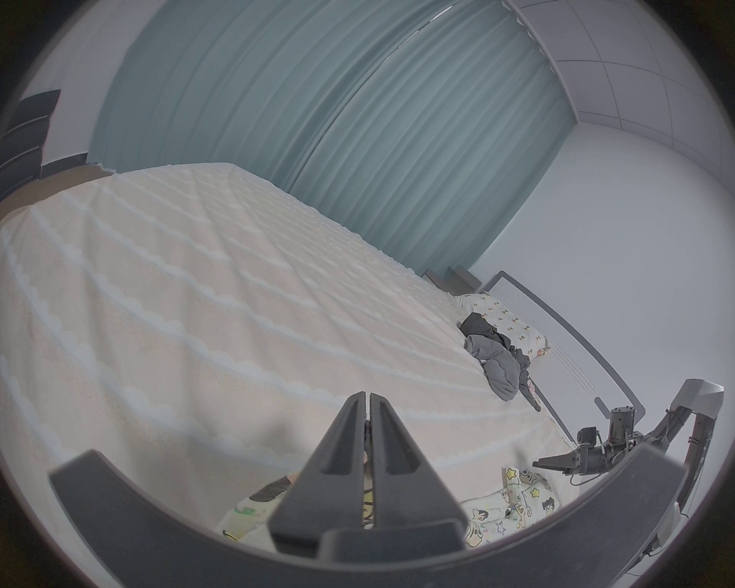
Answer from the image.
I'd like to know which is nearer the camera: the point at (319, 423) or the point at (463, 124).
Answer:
the point at (319, 423)
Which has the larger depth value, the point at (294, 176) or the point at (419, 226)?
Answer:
the point at (419, 226)
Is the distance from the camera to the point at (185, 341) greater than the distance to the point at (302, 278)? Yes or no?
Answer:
no
